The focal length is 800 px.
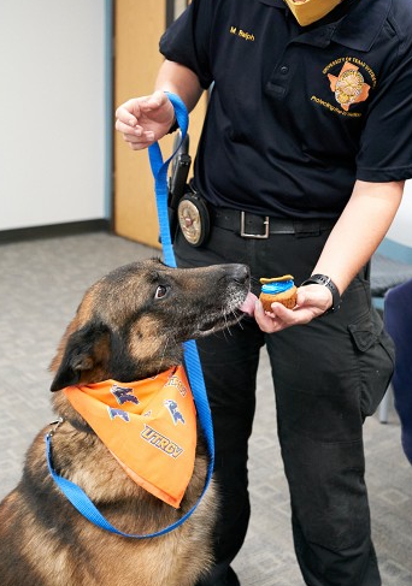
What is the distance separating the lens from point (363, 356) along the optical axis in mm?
1841

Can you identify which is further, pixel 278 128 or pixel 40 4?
pixel 40 4

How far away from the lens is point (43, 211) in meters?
6.09

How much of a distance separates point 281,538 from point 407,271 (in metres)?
1.37

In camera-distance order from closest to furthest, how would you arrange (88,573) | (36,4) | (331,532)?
(88,573), (331,532), (36,4)

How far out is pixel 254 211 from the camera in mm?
1799

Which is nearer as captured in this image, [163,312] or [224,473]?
[163,312]

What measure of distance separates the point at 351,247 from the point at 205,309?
0.33 meters

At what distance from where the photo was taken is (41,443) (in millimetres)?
1739

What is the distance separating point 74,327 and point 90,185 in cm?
472

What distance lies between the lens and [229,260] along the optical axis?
6.09 ft

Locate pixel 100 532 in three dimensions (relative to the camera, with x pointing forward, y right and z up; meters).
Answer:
(1.61, -0.21, -0.48)

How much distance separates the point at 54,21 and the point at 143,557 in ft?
16.2

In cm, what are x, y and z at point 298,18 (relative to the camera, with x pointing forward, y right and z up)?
(162, 19, 55)

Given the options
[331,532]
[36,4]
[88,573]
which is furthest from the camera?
[36,4]

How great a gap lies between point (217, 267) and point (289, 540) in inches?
48.8

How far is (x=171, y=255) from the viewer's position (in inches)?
69.8

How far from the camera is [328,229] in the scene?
5.95 feet

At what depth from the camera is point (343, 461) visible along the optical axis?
6.27 ft

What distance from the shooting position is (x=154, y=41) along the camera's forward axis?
18.2ft

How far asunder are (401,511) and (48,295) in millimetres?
2724

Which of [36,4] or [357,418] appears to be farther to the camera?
[36,4]

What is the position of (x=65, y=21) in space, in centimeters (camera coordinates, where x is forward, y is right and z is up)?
(580, -102, 198)
